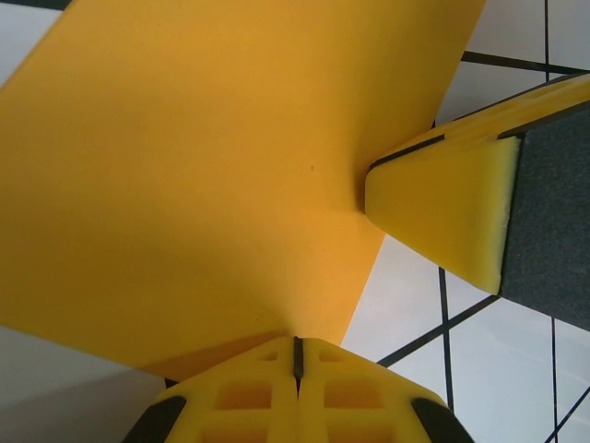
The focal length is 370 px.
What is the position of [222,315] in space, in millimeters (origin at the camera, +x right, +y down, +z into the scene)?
(-16, 21, 85)

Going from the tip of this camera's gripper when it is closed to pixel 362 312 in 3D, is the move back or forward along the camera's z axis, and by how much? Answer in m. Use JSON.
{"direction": "forward", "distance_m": 0.018}

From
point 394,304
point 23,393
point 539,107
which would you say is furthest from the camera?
point 394,304

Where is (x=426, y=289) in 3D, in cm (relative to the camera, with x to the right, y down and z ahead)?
(4.7, 2.3, 12.9)

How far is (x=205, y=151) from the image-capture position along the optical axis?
8.1 cm

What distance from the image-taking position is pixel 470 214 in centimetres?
7.9

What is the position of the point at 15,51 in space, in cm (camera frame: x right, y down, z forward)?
(-4.7, -2.9, 6.1)

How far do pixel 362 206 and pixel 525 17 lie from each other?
5.24 inches

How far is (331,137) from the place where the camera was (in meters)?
0.101

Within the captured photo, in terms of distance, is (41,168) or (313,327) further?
(313,327)

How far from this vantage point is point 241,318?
8.8cm

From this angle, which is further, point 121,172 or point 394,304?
point 394,304

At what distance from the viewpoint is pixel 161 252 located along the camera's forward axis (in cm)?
7.6

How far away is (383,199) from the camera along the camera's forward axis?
99mm

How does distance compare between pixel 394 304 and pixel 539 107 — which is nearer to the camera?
pixel 539 107

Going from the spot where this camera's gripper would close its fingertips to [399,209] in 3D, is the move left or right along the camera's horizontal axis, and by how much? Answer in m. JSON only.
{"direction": "right", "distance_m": 0.026}

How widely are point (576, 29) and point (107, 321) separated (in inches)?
10.29

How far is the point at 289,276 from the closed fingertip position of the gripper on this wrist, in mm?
21

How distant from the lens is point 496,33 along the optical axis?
0.150 meters

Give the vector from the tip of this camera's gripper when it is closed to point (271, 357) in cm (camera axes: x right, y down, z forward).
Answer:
(-0.6, -0.4, -1.3)

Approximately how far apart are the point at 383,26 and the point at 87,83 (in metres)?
0.086

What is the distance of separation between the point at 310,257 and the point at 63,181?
59 millimetres

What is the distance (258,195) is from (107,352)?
46 millimetres

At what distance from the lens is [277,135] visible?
9.1cm

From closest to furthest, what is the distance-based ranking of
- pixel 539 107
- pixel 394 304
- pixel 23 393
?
pixel 23 393
pixel 539 107
pixel 394 304

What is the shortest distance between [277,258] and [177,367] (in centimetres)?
3.4

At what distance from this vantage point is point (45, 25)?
0.063 m
